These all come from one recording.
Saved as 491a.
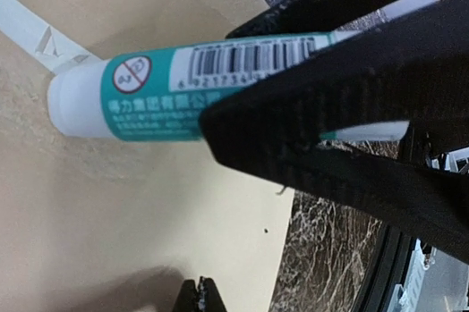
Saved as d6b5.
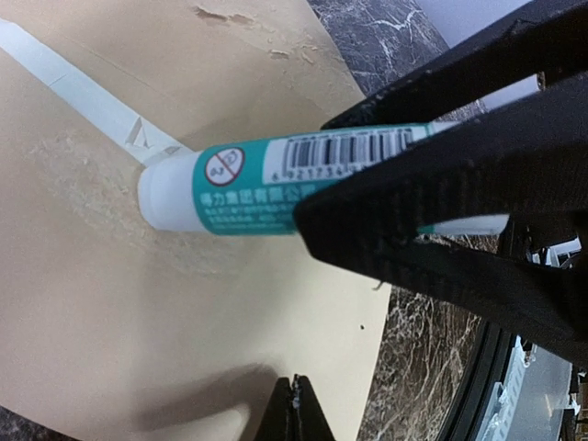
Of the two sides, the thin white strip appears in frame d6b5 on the left.
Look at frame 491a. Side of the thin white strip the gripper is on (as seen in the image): right
